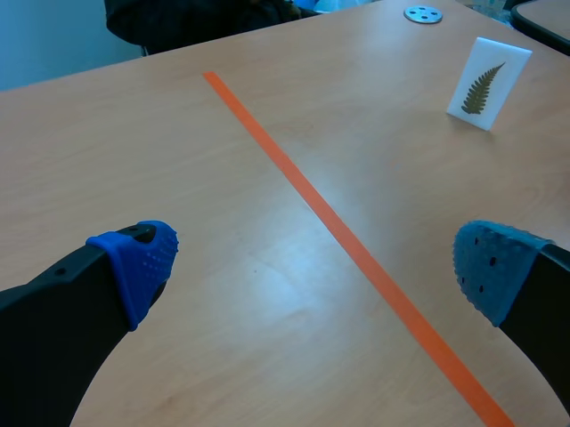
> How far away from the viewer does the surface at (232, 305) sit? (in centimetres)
The depth is 31.9 cm.
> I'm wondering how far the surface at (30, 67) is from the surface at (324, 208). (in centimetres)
Approximately 91.8 cm.
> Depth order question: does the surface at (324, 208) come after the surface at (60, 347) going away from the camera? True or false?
True
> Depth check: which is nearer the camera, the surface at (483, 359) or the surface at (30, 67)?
The surface at (483, 359) is closer.
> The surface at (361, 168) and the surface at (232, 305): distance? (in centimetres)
Best guess: 22.5 cm.
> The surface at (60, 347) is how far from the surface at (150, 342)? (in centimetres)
Roughly 25.1 cm in a straight line.
